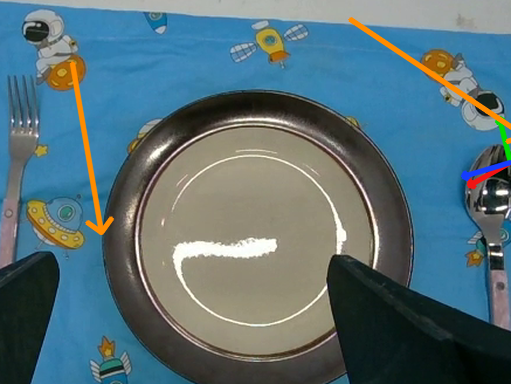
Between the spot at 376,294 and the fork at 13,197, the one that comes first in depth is the spot at 376,294.
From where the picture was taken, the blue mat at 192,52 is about 388 mm away.
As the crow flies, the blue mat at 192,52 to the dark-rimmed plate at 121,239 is 172 mm.
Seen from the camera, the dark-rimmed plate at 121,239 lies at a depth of 321 mm.
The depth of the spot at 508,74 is 413 mm.
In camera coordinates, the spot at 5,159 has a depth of 352 mm.
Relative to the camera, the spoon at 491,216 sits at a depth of 369 mm.
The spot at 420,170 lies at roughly 382 mm from the camera.
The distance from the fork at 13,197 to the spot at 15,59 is 122 mm.
